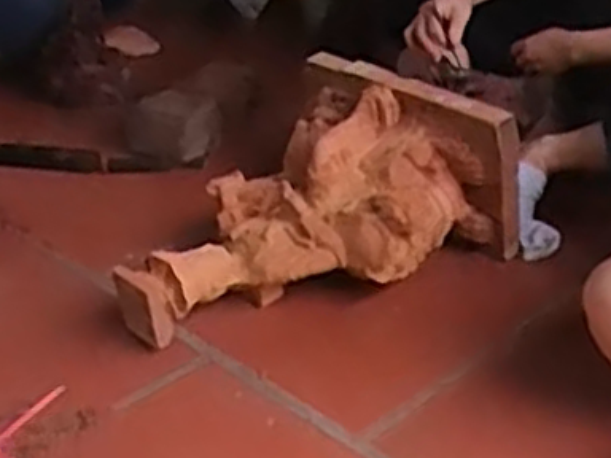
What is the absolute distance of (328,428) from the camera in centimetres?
113.6

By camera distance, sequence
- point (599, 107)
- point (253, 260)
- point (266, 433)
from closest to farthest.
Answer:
point (266, 433) → point (253, 260) → point (599, 107)

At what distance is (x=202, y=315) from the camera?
1.363m

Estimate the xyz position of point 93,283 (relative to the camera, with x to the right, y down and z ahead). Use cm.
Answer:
(-27.6, 7.1, 139.0)

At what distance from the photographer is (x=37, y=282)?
4.712ft

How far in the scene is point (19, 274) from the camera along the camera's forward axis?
57.06 inches

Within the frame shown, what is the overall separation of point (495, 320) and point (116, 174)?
0.676m

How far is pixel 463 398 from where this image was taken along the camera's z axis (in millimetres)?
1198

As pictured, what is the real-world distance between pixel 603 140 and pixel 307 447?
2.069 ft

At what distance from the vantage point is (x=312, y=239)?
1.310 m

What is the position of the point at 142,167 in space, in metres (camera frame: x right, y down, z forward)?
(-0.259, -0.098, 1.686)

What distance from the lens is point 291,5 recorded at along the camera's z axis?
6.976ft

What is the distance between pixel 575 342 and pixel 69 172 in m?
0.846

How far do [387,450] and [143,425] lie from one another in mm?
269

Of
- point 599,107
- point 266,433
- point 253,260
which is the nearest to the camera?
point 266,433

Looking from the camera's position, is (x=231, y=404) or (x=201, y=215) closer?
(x=231, y=404)

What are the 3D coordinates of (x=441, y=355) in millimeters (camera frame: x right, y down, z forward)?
(178, 166, 1367)

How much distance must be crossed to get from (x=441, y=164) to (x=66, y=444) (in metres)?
0.579

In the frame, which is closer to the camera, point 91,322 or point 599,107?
point 91,322

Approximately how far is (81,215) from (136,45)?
527 mm

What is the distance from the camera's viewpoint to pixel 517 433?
1.168 m

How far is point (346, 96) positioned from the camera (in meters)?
1.508

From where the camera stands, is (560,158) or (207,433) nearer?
(207,433)
